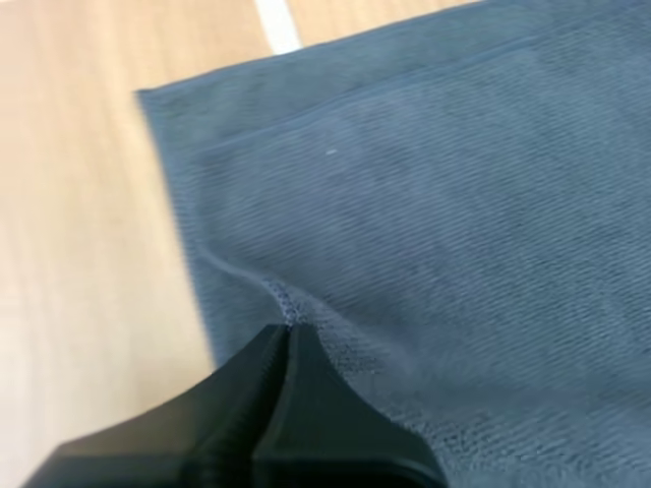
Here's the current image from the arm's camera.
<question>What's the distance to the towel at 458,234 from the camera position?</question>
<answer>158 mm</answer>
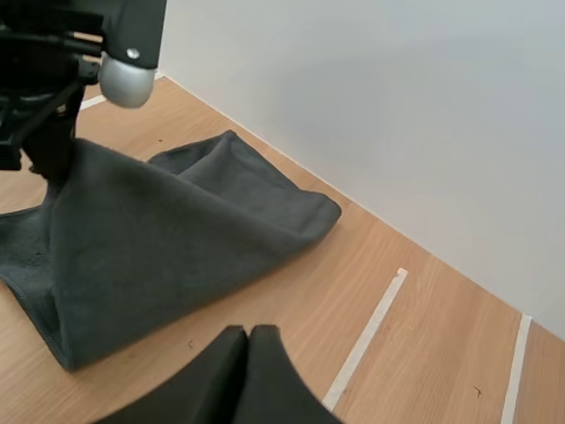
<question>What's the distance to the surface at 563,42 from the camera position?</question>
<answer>401 mm</answer>
